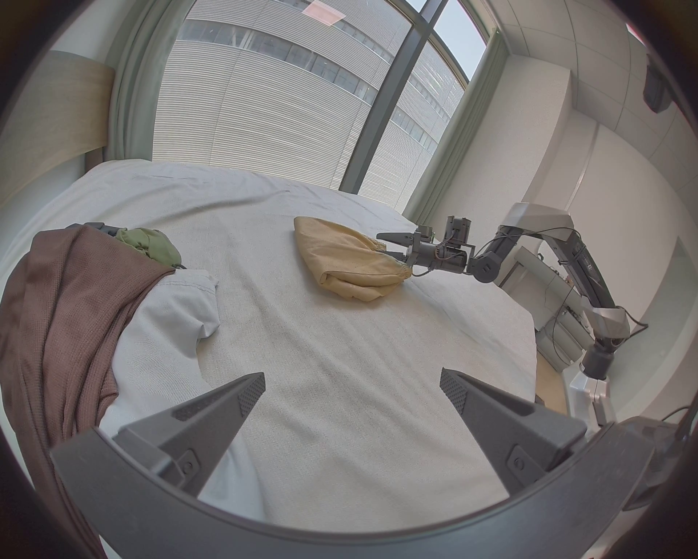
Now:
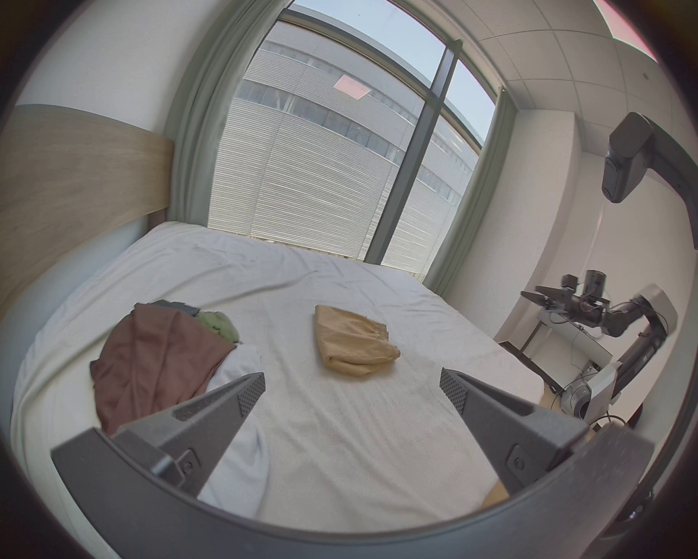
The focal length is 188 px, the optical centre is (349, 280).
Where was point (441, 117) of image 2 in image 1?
[428, 45]
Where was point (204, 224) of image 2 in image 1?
[147, 158]
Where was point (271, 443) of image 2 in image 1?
[254, 434]
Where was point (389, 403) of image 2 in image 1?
[412, 334]
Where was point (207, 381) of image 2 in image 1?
[117, 332]
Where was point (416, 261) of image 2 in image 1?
[394, 193]
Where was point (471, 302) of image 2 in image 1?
hidden
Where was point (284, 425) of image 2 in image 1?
[270, 395]
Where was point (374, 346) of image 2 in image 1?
[381, 262]
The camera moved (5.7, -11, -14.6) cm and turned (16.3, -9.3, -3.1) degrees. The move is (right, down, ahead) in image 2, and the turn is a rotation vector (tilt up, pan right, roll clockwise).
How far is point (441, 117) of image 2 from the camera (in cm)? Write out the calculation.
In image 1: (428, 45)
Lens distortion: too large to triangulate
Estimated depth: about 133.5 cm
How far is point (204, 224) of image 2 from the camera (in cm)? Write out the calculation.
In image 1: (147, 158)
Lens distortion: too large to triangulate
Estimated depth: about 96.8 cm
